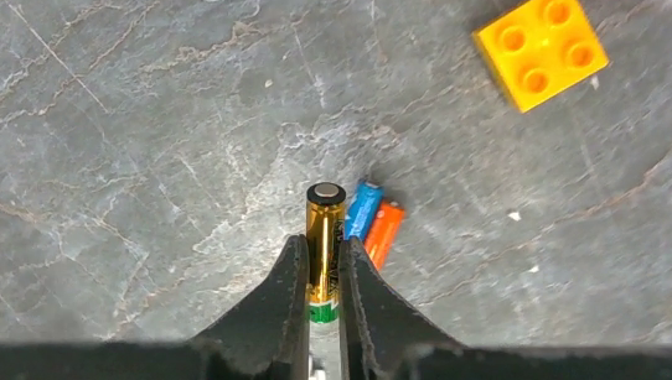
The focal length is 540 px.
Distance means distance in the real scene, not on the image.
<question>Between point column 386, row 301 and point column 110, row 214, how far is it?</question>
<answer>Approximately 16.6 cm.</answer>
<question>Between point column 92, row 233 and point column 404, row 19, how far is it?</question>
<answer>Approximately 15.7 cm.</answer>
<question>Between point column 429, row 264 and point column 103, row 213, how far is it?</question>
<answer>Approximately 13.9 cm.</answer>
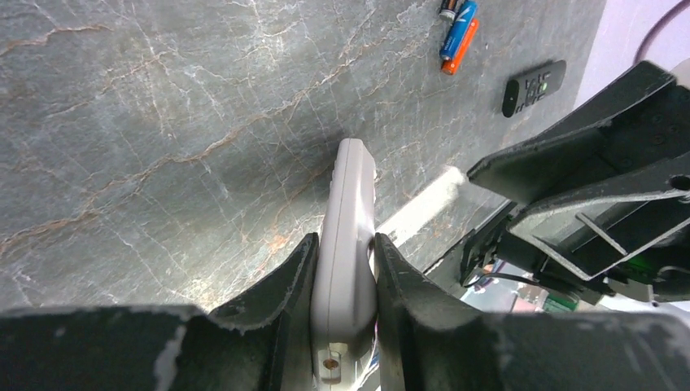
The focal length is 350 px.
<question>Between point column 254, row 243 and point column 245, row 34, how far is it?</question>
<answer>Approximately 10.3 cm.</answer>
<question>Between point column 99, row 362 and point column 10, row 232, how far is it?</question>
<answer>Approximately 12.0 cm.</answer>
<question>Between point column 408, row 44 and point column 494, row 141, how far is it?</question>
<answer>Approximately 21.2 cm.</answer>
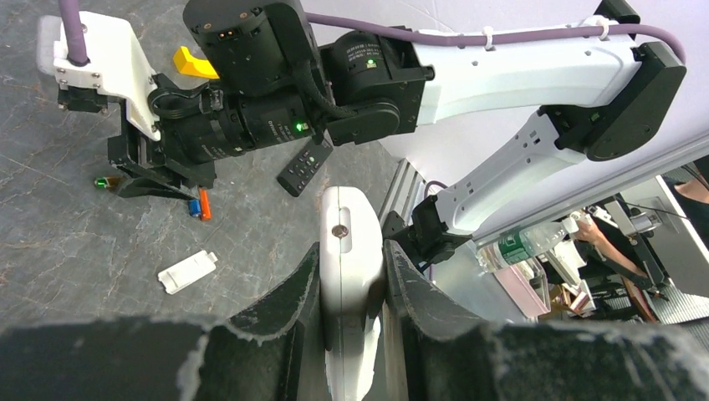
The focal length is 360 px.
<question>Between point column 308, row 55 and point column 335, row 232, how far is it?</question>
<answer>Approximately 16.6 cm.</answer>
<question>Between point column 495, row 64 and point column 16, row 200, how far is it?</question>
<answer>Approximately 39.4 cm.</answer>
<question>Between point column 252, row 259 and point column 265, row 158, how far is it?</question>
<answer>Approximately 16.1 cm.</answer>
